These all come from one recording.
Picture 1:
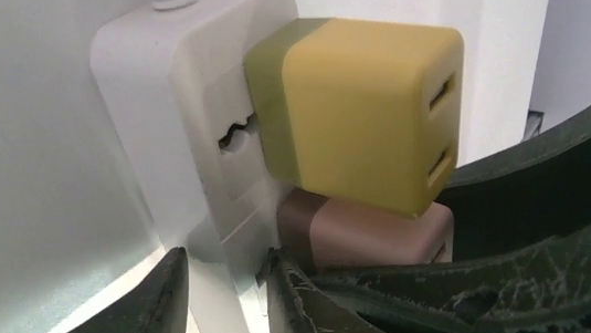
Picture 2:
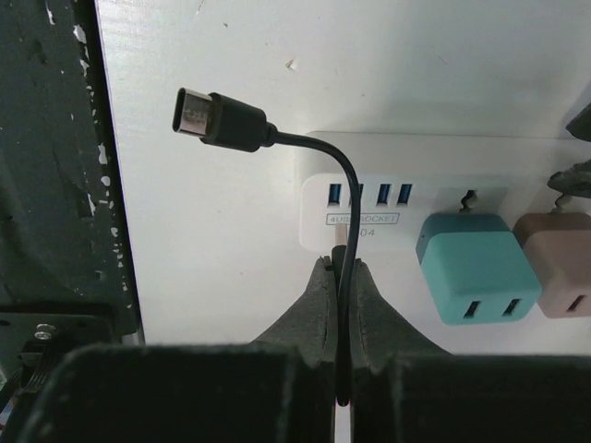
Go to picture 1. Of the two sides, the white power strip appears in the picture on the left.
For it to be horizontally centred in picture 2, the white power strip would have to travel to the left.
